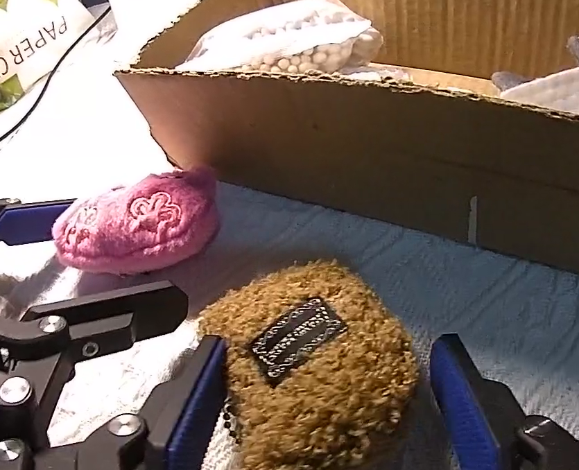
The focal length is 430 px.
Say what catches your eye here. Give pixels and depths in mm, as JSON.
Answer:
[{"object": "brown fuzzy pouch", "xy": [319, 387], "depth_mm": 94}]

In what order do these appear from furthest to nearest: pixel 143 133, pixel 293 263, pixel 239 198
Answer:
pixel 143 133, pixel 239 198, pixel 293 263

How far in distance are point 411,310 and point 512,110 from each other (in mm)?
73

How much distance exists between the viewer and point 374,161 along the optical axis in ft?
0.420

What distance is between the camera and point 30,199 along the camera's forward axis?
0.766ft

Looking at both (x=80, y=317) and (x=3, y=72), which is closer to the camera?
(x=80, y=317)

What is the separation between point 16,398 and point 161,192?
9.9cm

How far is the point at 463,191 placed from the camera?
120mm

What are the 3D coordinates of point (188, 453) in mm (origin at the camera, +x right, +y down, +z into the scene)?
(-22, 45, 79)

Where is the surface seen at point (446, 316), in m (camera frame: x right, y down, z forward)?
(0.050, 0.026, 0.129)

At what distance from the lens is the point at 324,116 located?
0.121 metres

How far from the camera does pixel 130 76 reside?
6.02 inches

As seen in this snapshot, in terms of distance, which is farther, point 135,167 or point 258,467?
point 135,167

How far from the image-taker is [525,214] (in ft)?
0.369

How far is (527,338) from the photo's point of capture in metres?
0.116

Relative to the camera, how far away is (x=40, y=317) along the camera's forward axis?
0.343 ft

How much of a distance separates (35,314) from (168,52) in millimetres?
132

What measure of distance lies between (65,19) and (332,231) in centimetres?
36.8
